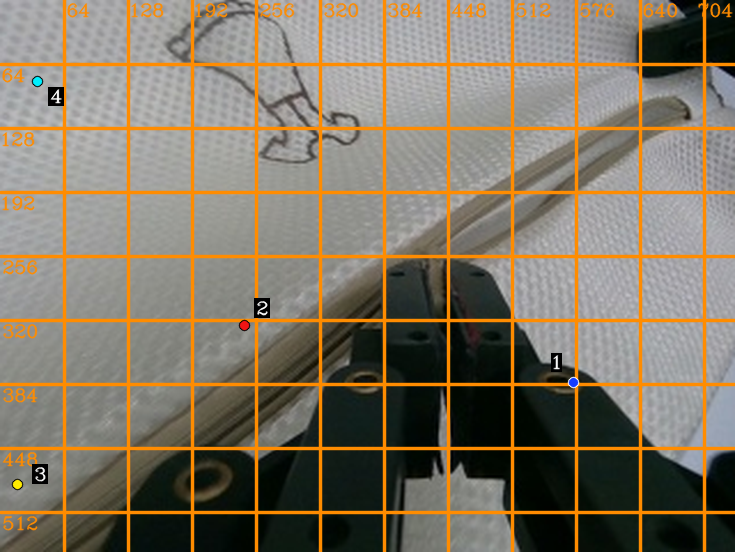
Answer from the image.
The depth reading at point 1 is 69 millimetres.
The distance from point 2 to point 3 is 48 millimetres.
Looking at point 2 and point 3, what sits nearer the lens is point 3.
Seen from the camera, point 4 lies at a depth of 164 millimetres.
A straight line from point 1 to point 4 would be 183 millimetres long.
